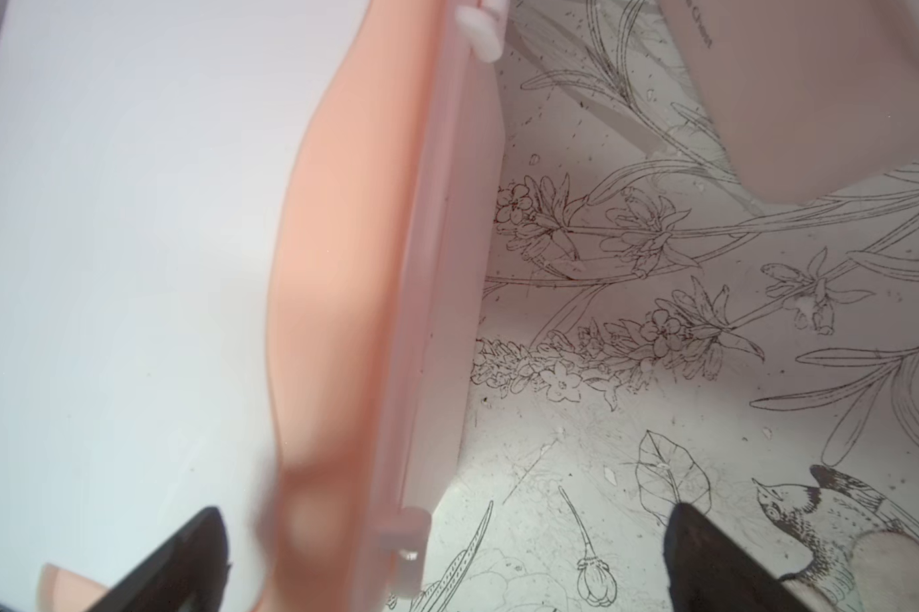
How far ahead of the fingertips is the lid located at [89, 415], measured along the gripper's pointing direction? [m] Just the number.
=> 0.029
Gripper-frame vertical error to the lid located at [89, 415]? [m]
=> 0.004 up
sideways move needed to align with the lid located at [89, 415]? [m]
=> 0.095 left
